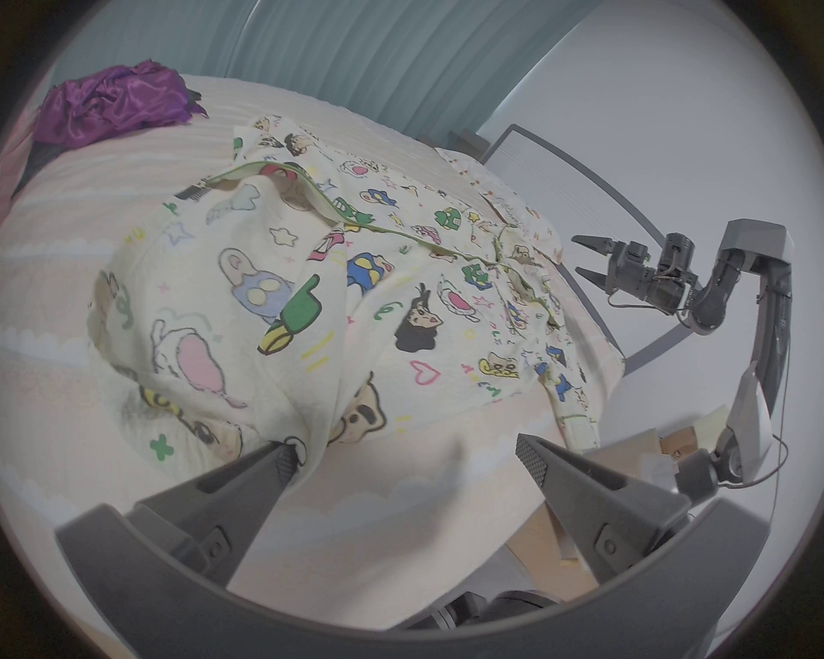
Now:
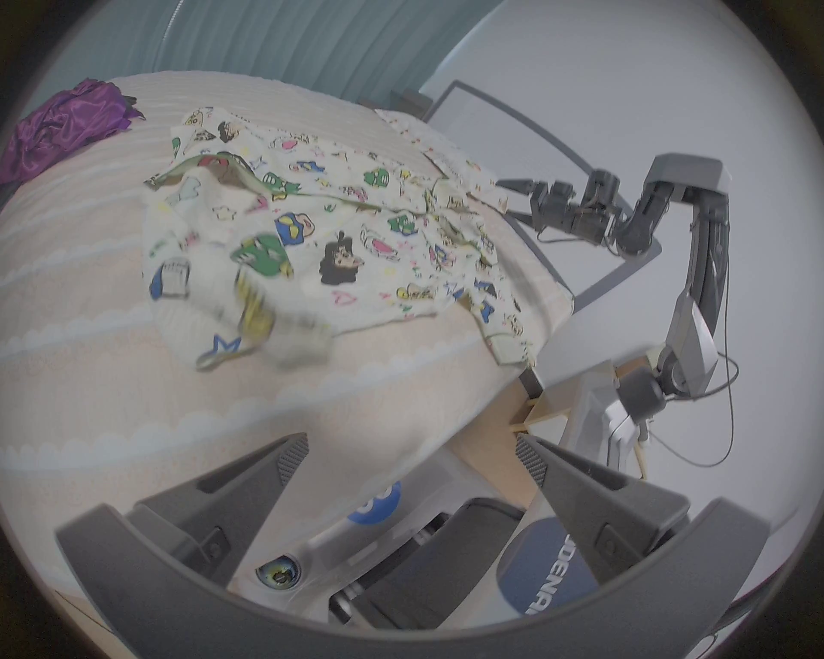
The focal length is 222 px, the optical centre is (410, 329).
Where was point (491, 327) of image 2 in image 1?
[566, 407]
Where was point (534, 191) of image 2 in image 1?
[613, 251]
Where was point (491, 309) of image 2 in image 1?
[567, 385]
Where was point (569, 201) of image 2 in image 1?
[645, 265]
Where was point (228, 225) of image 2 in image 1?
[286, 253]
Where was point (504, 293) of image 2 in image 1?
[571, 360]
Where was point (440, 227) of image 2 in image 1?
[509, 280]
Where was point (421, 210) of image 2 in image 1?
[491, 259]
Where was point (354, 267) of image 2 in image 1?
[432, 327]
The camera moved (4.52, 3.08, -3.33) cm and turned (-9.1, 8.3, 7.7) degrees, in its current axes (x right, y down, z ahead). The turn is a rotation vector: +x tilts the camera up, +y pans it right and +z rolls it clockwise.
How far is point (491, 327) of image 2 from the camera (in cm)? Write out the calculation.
In image 1: (566, 407)
Lens distortion: too large to triangulate
Depth by eye ~ 27.4 cm
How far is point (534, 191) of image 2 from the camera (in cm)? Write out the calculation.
In image 1: (613, 251)
Lens distortion: too large to triangulate
Depth by eye ~ 31.1 cm
